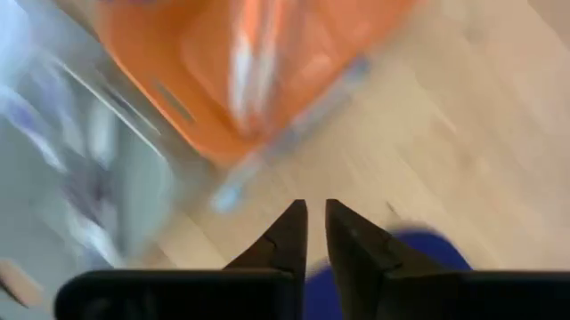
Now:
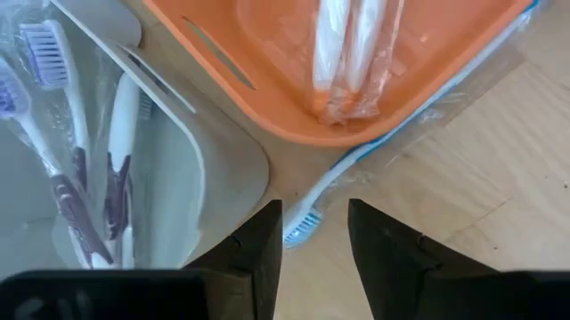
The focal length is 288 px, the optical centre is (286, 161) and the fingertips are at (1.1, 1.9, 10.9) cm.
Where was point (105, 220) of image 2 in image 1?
[91, 196]
